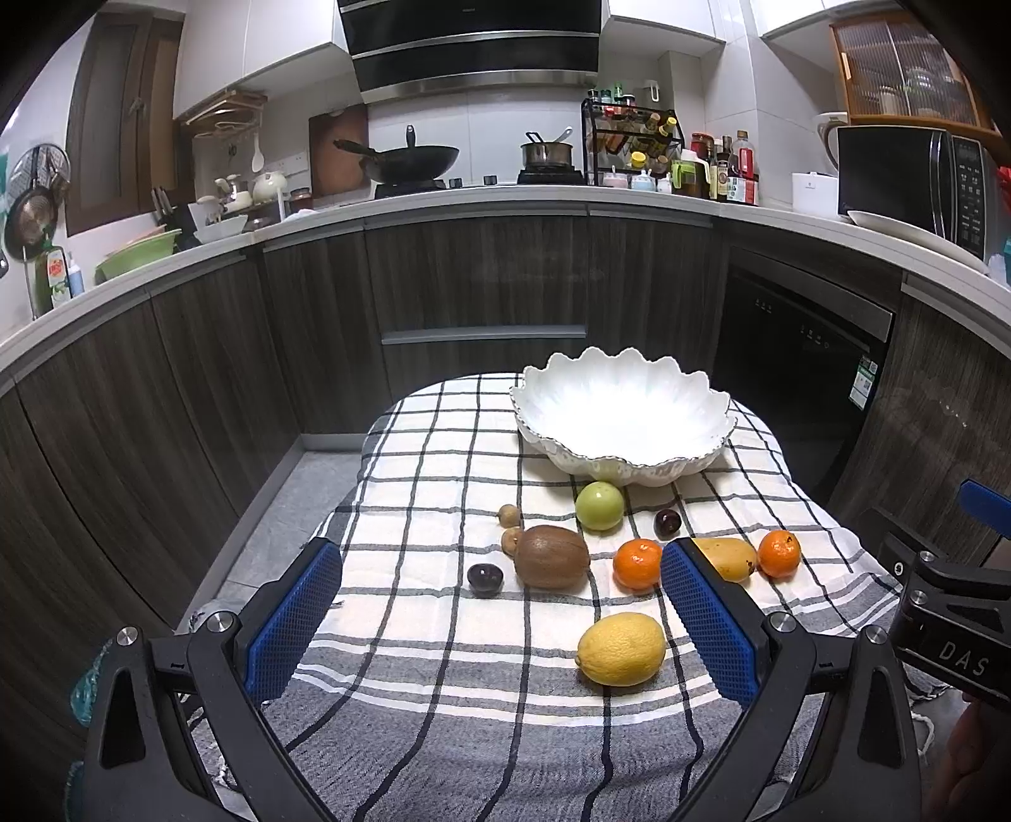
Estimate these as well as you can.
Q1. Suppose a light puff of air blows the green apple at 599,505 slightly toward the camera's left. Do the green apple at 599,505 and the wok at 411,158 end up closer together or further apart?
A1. Closer together

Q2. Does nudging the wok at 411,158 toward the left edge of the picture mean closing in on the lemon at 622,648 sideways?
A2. No

